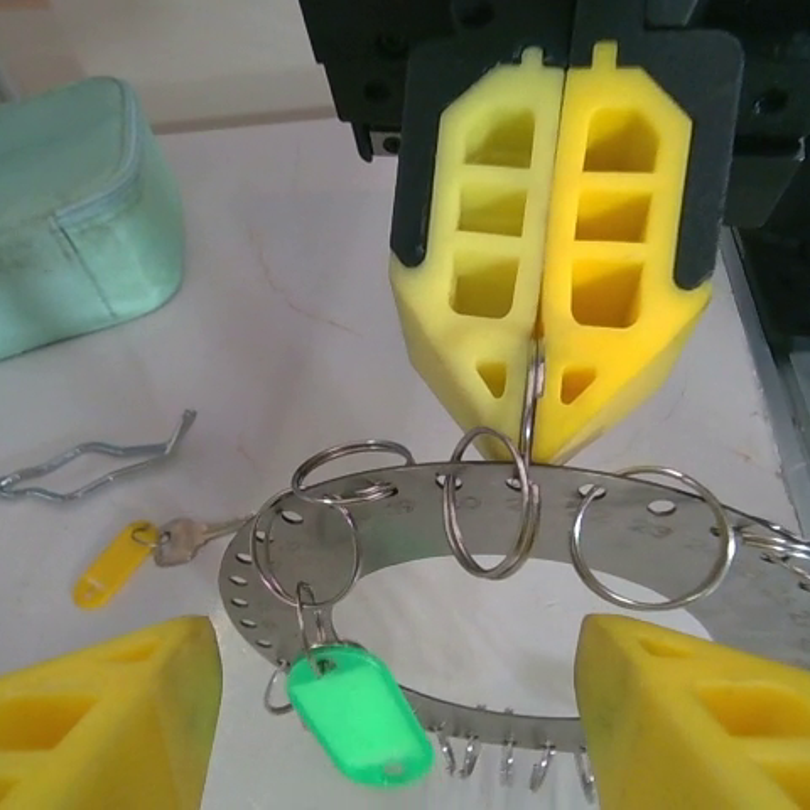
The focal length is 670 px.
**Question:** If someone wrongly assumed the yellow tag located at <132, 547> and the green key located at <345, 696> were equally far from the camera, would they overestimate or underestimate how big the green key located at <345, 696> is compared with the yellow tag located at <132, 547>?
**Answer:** Overestimate

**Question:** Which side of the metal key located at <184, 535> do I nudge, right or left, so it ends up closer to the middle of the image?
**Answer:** Left

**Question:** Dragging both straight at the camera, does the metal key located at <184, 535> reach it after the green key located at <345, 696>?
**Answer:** Yes

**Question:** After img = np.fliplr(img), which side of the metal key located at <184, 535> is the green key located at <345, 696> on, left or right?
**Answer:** Left

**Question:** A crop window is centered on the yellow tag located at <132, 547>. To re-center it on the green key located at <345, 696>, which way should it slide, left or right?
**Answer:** Right

